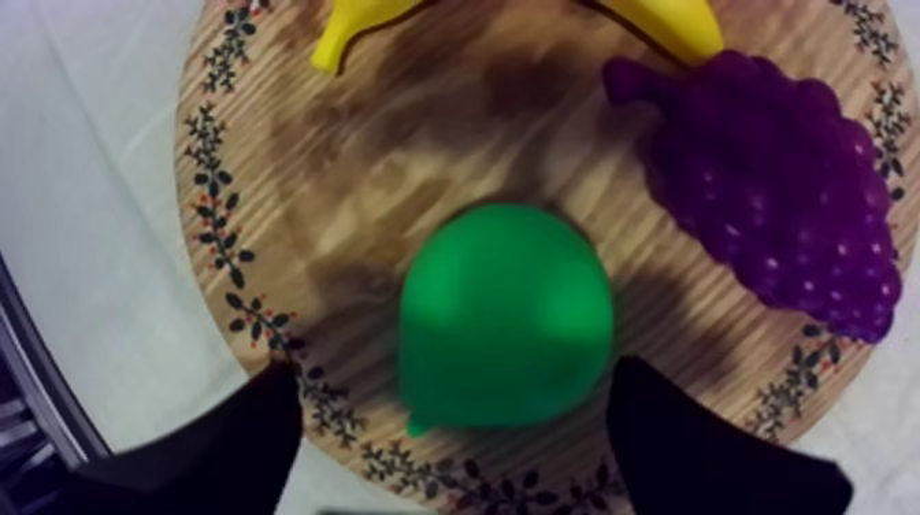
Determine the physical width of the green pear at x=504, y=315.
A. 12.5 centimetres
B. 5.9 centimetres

B.

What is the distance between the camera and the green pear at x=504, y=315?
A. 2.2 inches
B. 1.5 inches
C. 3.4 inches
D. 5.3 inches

D.

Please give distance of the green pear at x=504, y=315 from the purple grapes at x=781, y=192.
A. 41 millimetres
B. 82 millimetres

B.

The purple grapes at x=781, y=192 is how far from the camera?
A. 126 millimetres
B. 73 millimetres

A.

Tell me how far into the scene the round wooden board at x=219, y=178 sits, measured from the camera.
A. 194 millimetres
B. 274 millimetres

A.

